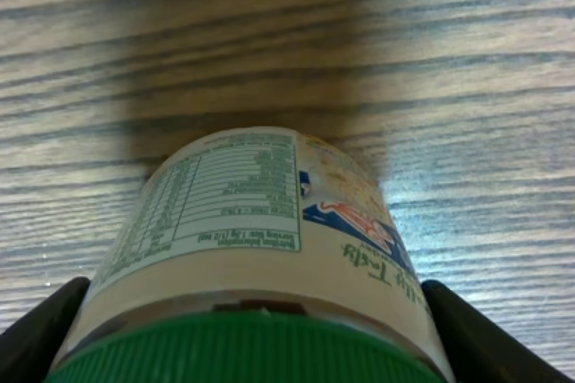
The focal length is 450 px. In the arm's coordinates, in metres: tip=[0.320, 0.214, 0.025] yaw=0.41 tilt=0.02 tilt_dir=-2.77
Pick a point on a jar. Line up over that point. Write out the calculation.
Jar: pixel (260, 355)
Going straight down, the gripper lands at: (270, 217)
Gap right in the image ≈ 0.000 m
Gap up in the image ≈ 0.025 m, after correcting for the viewing angle (in raw pixels, the point is below the landing spot)
Image right, in the arm's axes = (cos(yaw), sin(yaw)) = (cos(0.41), sin(0.41)) = (0.917, 0.399)
Image up, in the arm's axes = (-sin(yaw), cos(yaw)) = (-0.399, 0.917)
Move = gap right × image right + gap up × image up = 0.000 × (0.917, 0.399) + 0.025 × (-0.399, 0.917) = (-0.010, 0.023) m
New position = tip + move = (0.320, 0.214) + (-0.010, 0.023) = (0.310, 0.237) m
Length of the move = √((-0.010)² + 0.023²) = 0.025 m
Already lined up (within 0.02 m)? 0.025 ≥ 0.02, so no
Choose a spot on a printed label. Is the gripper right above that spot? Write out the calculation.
Printed label: pixel (260, 231)
Going straight down, the gripper lands at: (270, 217)
Gap right in the image ≈ -0.001 m
Gap up in the image ≈ 0.026 m, after correcting for the viewing angle (in raw pixels, the point is below the landing spot)
Image right, in the arm's axes = (cos(yaw), sin(yaw)) = (cos(0.41), sin(0.41)) = (0.917, 0.399)
Image up, in the arm's axes = (-sin(yaw), cos(yaw)) = (-0.399, 0.917)
Move = gap right × image right + gap up × image up = -0.001 × (0.917, 0.399) + 0.026 × (-0.399, 0.917) = (-0.011, 0.023) m
New position = tip + move = (0.320, 0.214) + (-0.011, 0.023) = (0.309, 0.237) m
Length of the move = √((-0.011)² + 0.023²) = 0.025 m
Lined up (within 0.02 m)? 0.025 ≥ 0.02, so no
